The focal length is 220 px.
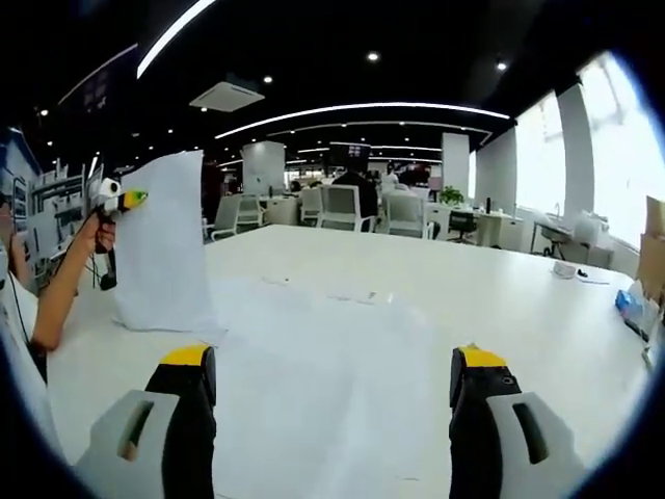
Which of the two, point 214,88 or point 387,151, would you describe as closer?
point 214,88

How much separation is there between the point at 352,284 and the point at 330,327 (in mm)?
168

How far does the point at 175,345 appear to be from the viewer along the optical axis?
248 mm

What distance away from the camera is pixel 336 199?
215.4 cm

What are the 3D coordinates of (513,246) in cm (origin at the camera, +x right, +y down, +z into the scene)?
(254.1, -8.0, 230.0)

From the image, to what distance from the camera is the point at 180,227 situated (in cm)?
26.0

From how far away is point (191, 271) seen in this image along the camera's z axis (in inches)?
10.98

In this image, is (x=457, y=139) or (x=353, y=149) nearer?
(x=353, y=149)

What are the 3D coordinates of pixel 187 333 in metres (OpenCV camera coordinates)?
(-0.239, 0.133, 0.284)

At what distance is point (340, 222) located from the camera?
2.242 meters

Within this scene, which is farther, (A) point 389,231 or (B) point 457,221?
(B) point 457,221

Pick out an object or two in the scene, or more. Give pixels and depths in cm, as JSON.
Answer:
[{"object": "white printing papers", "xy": [164, 245], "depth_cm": 25.4}, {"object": "white counter", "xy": [436, 301], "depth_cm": 39.7}]

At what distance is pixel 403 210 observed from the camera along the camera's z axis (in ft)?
7.327

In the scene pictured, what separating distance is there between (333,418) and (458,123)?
599.3 centimetres

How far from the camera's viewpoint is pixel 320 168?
5361mm

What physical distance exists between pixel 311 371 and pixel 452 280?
0.420 metres

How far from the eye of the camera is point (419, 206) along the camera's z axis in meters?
2.161

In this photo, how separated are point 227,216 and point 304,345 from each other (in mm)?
2310
